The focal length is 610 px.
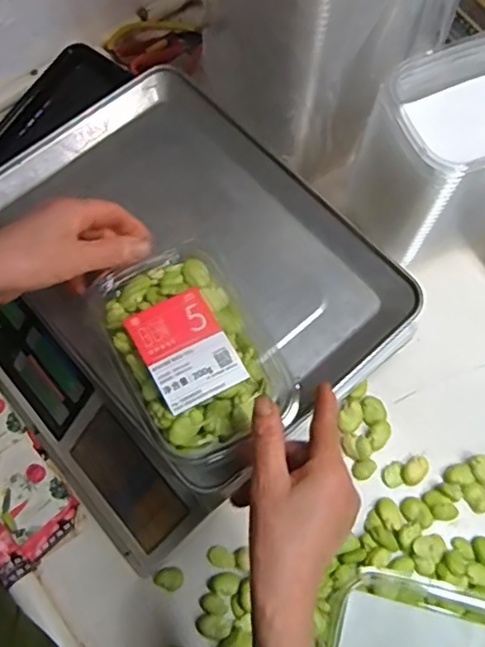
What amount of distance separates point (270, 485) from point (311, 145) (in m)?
0.37

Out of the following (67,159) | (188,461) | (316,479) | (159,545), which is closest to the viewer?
(316,479)

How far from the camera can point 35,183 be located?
0.53 metres

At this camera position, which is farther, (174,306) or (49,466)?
(49,466)

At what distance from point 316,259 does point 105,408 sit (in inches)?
8.31

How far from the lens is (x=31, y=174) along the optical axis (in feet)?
1.72

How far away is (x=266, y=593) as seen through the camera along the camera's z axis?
34.0 centimetres

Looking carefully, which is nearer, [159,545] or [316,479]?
[316,479]

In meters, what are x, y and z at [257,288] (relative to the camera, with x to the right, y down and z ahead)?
(0.012, -0.028, 0.495)

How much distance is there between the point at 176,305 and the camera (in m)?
0.45

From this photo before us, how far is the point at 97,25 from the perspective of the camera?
27.54 inches

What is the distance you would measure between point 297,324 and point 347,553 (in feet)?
0.66

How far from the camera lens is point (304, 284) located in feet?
1.63

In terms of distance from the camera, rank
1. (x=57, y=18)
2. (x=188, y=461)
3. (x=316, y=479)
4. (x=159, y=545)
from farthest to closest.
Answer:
1. (x=57, y=18)
2. (x=159, y=545)
3. (x=188, y=461)
4. (x=316, y=479)

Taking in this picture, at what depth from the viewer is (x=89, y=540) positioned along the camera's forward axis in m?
0.53

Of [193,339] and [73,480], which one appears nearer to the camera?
[193,339]

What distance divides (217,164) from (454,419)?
0.32 metres

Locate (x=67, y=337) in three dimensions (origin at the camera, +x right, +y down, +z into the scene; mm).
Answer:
(-141, 11, 486)

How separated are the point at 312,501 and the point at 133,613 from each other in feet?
0.79

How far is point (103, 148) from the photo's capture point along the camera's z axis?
544 millimetres

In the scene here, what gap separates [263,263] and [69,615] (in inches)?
13.33

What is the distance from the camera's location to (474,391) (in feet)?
1.93

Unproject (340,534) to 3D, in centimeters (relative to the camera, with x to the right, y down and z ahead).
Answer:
(5.9, 12.7, 36.7)
